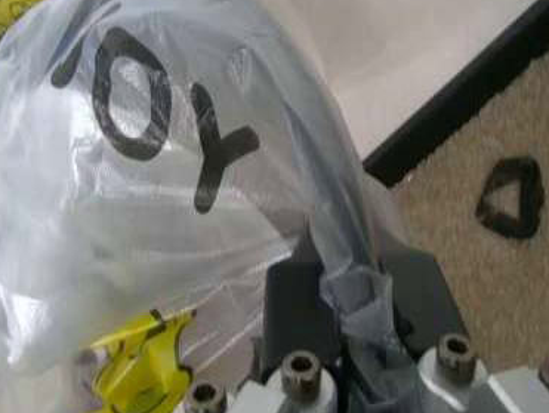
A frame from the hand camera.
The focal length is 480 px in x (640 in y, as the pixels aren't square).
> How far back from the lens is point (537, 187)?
Somewhere near 449 mm.
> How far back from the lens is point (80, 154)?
Somewhere near 135 mm.
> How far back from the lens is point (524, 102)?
Somewhere near 482 mm.
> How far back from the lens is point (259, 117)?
Somewhere near 134 mm.
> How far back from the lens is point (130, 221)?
Somewhere near 138 mm.
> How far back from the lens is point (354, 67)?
Somewhere near 457 mm.
